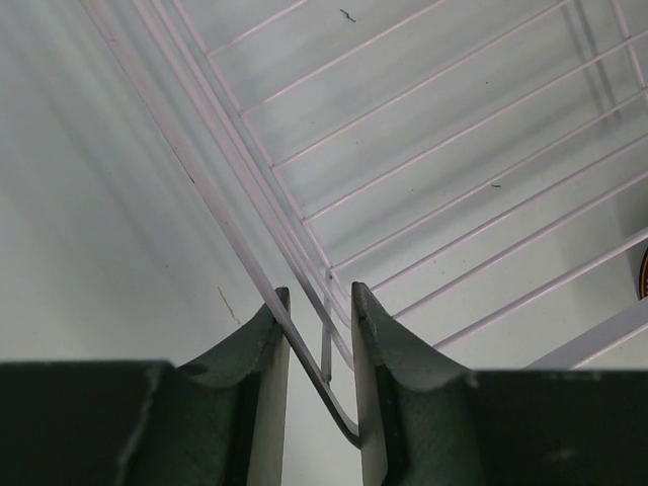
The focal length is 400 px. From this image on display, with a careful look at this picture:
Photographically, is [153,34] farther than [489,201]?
No

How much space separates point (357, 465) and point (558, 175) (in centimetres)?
21.3

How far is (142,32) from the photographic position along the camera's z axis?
18.5 cm

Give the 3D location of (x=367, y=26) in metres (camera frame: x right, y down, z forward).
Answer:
(0.019, -0.105, 0.200)

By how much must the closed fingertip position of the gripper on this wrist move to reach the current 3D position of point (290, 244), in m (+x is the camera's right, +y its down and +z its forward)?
(-0.019, -0.012, 0.058)

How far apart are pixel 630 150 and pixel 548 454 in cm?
26.3

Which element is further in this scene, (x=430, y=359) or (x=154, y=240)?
(x=154, y=240)

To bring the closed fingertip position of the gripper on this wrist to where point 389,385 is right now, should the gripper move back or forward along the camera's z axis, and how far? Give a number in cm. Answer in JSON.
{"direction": "back", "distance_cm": 9.0}

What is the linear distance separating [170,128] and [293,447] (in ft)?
0.646

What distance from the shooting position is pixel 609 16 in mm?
212

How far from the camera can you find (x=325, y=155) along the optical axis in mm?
209

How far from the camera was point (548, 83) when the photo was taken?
8.42 inches

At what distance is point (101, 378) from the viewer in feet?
0.104

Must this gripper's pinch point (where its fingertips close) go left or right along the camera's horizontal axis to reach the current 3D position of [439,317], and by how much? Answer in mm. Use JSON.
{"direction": "right", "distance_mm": 66}

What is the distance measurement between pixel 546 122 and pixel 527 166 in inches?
1.04

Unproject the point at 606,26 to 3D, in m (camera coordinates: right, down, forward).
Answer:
(0.151, -0.111, 0.212)

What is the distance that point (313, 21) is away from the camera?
0.645ft

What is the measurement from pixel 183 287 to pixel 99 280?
44 mm

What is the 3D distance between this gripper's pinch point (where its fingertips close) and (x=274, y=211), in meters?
0.067

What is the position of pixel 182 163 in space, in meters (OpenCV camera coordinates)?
(-0.075, -0.035, 0.198)

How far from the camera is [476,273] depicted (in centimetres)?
22.7

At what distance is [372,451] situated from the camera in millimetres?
78

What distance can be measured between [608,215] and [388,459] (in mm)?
234

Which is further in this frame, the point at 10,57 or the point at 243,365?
the point at 10,57

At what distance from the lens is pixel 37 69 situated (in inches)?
7.34
